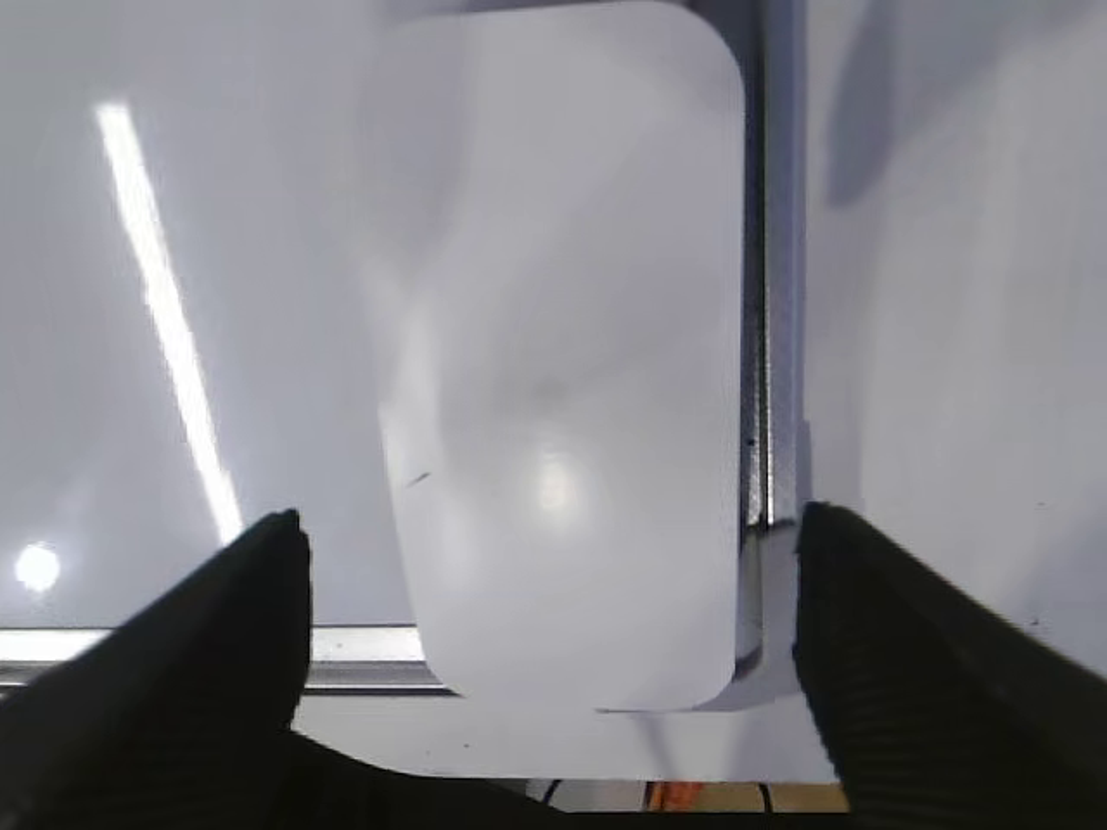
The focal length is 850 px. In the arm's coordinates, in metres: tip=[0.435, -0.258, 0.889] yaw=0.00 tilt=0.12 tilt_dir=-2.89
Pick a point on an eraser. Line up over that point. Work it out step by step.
Eraser: pixel (556, 348)
Where the gripper would land: (563, 472)
Offset right in the picture ~ -0.001 m
Offset up in the picture ~ 0.023 m
Picture right, in the arm's axes = (cos(yaw), sin(yaw)) = (cos(0.00), sin(0.00)) = (1.000, 0.000)
Picture up, in the arm's axes = (-sin(yaw), cos(yaw)) = (0.000, 1.000)
Move = offset right * picture right + offset up * picture up = -0.001 * (1.000, 0.000) + 0.023 * (0.000, 1.000) = (-0.001, 0.023) m
Target = tip + move = (0.435, -0.258) + (-0.001, 0.023) = (0.434, -0.235) m
Distance to move = sqrt((-0.001)**2 + 0.023**2) = 0.023 m
Lined up before the move (within 0.02 m)? 0.023 >= 0.02, so no
